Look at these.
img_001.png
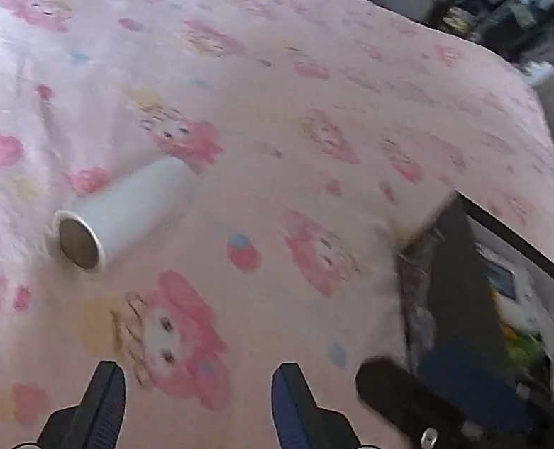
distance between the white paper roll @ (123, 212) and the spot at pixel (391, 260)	11.6 inches.
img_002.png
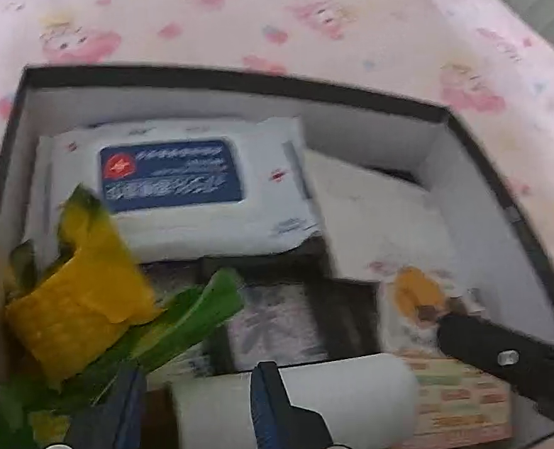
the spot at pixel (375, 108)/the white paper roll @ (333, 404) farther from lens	The spot at pixel (375, 108).
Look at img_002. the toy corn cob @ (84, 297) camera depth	5.9 inches.
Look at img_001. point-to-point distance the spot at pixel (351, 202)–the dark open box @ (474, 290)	6.7 inches.
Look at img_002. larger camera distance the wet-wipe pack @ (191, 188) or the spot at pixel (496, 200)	The spot at pixel (496, 200).
